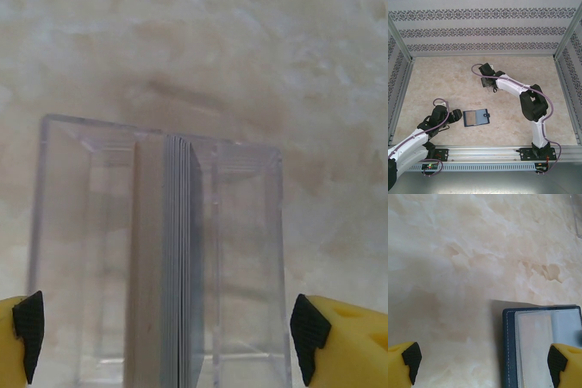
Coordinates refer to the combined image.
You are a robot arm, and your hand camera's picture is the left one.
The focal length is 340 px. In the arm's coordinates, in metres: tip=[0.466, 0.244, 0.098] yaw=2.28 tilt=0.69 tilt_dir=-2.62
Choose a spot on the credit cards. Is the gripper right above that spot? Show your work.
Credit cards: at (179, 249)
Spot straight below the gripper: (142, 290)
Offset right in the image ≈ 0.020 m
Offset up in the image ≈ 0.020 m
Image right, in the arm's axes = (cos(yaw), sin(yaw)) = (cos(2.28), sin(2.28)) = (-0.651, 0.759)
Image up, in the arm's axes = (-sin(yaw), cos(yaw)) = (-0.759, -0.651)
Move = offset right · image right + offset up · image up = 0.020 · (-0.651, 0.759) + 0.020 · (-0.759, -0.651) = (-0.028, 0.002) m
New position = tip + move = (0.466, 0.244) + (-0.028, 0.002) = (0.438, 0.246) m
Length of the move = √((-0.028)² + 0.002²) = 0.028 m
Lined up (within 0.02 m)? 0.028 ≥ 0.02, so no
